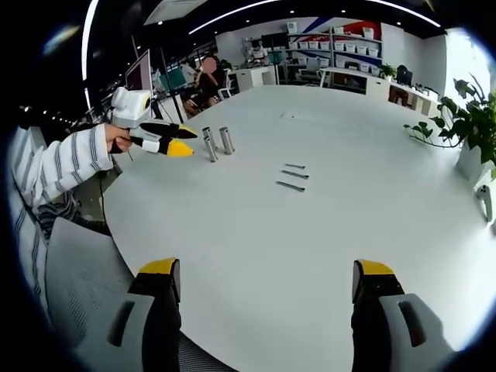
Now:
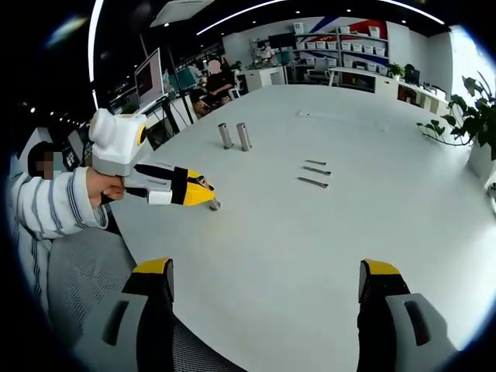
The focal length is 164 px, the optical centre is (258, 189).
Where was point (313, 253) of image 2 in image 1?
[287, 256]
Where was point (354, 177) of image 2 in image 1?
[334, 181]
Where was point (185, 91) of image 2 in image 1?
[175, 90]
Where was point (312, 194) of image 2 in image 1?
[290, 198]
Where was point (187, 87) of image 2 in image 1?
[178, 86]
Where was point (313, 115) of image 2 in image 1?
[298, 118]
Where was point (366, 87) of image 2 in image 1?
[358, 87]
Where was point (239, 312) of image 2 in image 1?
[218, 311]
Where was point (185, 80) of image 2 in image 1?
[176, 80]
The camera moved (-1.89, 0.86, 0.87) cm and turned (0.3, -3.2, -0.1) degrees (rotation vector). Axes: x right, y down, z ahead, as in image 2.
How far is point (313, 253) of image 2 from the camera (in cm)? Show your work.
In image 1: (287, 256)
Lens distortion: too large to triangulate
Depth: about 18.2 cm
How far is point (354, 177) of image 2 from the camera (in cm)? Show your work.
In image 1: (334, 181)
Lens distortion: too large to triangulate
Depth: about 25.3 cm
